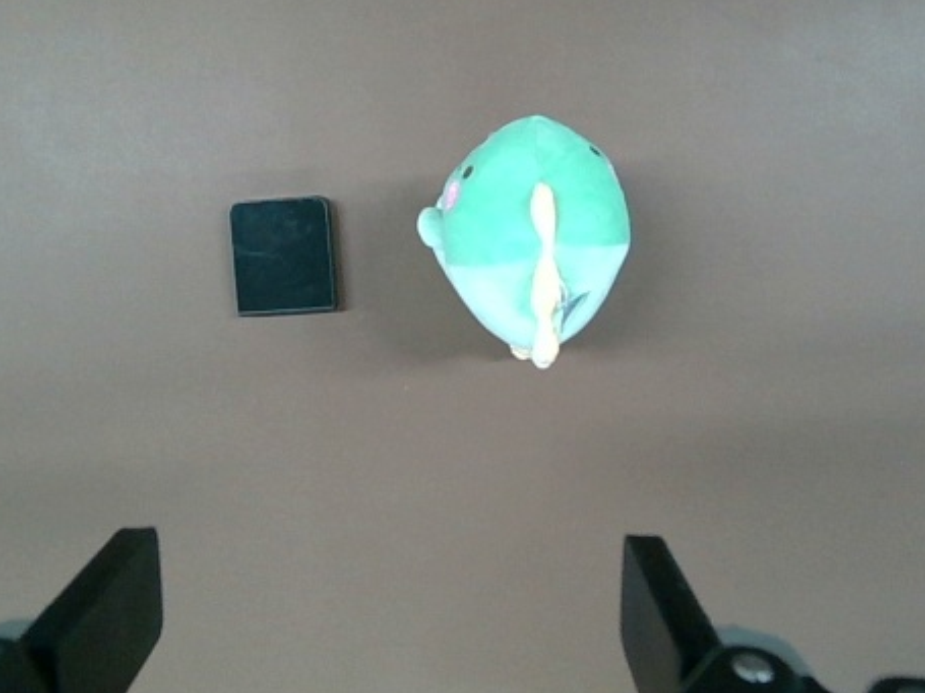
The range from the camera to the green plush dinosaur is 15.8 in.
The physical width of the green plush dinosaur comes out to 4.1 in.
